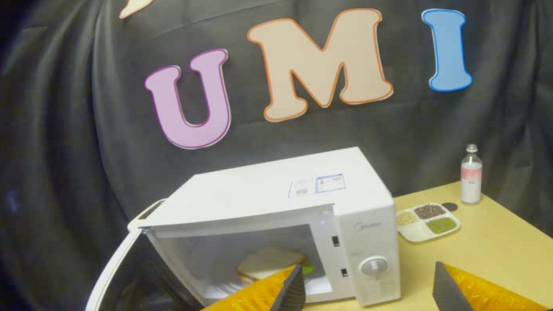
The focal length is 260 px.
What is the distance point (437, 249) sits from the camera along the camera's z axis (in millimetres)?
443

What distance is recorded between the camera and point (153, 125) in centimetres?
77.0

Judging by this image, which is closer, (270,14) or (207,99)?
(270,14)

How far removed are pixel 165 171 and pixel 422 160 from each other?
850 mm

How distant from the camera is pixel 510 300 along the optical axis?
5.4 centimetres

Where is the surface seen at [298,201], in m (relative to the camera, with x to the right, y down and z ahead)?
(0.029, 0.072, 0.348)

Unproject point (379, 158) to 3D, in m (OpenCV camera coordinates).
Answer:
(0.301, 0.009, 0.711)

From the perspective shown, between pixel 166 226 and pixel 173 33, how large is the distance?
64.6cm

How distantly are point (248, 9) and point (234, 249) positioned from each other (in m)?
0.729

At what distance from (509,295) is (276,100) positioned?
26.91 inches

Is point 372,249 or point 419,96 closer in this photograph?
point 372,249

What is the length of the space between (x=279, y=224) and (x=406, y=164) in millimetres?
547

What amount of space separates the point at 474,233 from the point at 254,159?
0.637m

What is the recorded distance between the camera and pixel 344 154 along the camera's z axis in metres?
0.536

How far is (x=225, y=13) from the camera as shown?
0.638 metres

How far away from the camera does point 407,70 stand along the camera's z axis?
617 millimetres

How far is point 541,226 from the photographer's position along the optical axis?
1.869ft

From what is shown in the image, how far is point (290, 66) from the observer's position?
654mm

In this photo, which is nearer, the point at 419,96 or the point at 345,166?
the point at 345,166

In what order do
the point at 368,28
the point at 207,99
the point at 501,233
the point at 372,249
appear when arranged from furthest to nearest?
the point at 207,99 → the point at 368,28 → the point at 501,233 → the point at 372,249

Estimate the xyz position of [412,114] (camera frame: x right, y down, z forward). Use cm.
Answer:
(38.6, -14.0, 65.8)

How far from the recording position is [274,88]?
2.230 ft

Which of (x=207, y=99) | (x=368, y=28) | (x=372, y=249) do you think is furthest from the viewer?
(x=207, y=99)
